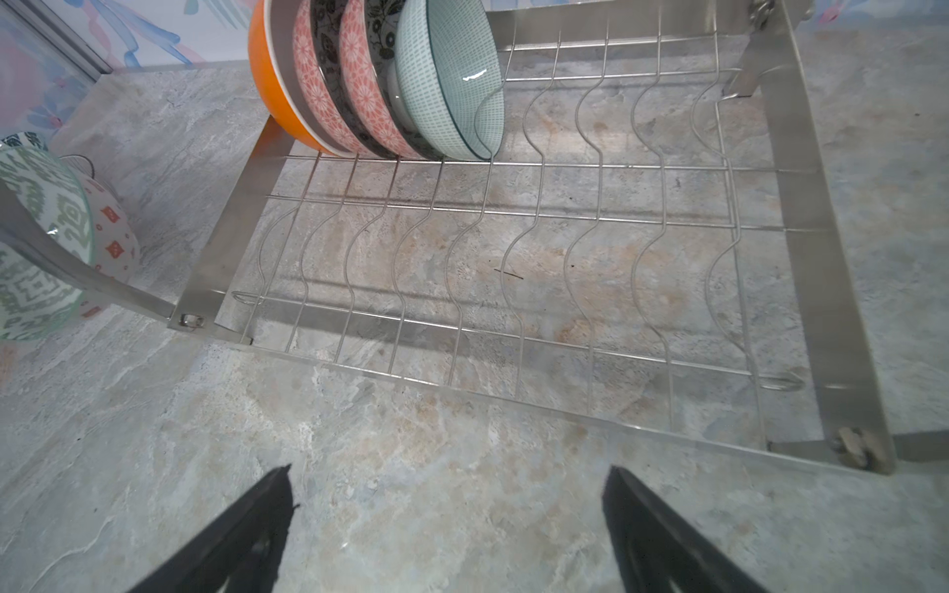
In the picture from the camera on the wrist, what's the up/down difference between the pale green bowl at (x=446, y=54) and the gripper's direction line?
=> 126 millimeters up in the tool frame.
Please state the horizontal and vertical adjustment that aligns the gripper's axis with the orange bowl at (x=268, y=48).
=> The gripper should go 108 millimeters left and 123 millimeters up.
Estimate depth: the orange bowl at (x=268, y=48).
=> About 206 millimeters.
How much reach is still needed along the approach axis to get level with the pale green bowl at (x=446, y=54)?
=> 231 millimeters ahead.
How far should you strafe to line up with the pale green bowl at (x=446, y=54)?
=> Something like 2 millimeters right.
